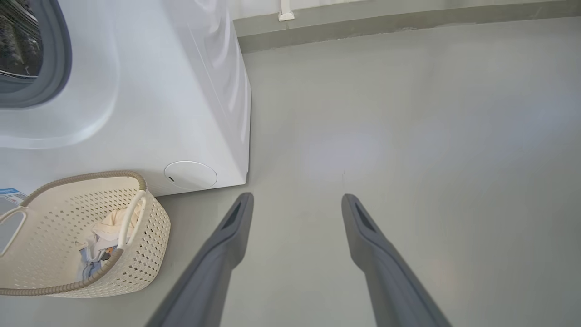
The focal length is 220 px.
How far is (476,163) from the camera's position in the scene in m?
0.491

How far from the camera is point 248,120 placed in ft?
2.049

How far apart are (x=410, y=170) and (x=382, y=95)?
29.3 centimetres

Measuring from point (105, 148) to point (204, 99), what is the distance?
218mm

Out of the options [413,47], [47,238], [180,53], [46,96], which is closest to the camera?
[180,53]

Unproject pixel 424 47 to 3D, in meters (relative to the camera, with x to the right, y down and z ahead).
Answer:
(0.523, -0.447, 0.850)

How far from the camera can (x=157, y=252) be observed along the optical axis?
42.1cm

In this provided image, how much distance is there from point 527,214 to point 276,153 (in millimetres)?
535

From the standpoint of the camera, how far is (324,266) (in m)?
0.401

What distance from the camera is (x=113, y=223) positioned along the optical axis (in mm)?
487

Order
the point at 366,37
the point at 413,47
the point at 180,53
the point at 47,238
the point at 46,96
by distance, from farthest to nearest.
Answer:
the point at 366,37 → the point at 413,47 → the point at 47,238 → the point at 46,96 → the point at 180,53

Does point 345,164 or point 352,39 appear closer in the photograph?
point 345,164

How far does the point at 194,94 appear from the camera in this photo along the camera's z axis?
12.72 inches

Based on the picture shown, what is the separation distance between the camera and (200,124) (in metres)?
0.367

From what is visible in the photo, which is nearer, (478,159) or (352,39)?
(478,159)

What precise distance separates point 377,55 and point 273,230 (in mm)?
773

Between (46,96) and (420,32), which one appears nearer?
(46,96)

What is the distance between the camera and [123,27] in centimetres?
24.7

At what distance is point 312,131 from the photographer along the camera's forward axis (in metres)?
0.627

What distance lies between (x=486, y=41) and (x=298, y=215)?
0.994 meters

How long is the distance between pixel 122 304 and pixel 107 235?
0.148 m

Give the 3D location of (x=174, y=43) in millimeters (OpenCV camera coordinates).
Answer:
(-139, -145, 268)

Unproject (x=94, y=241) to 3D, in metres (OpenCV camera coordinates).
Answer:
(-0.422, 0.169, 0.475)
